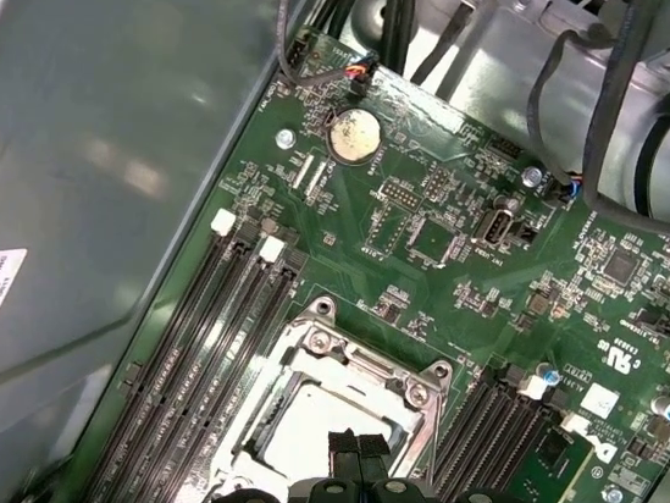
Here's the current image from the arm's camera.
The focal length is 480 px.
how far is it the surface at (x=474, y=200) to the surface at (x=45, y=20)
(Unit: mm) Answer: 163 mm
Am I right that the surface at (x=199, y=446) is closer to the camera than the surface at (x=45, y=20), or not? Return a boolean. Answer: False
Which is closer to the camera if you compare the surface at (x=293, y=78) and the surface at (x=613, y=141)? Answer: The surface at (x=293, y=78)
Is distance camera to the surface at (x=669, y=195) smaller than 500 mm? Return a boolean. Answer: True
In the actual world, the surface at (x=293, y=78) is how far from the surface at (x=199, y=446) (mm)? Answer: 151 mm
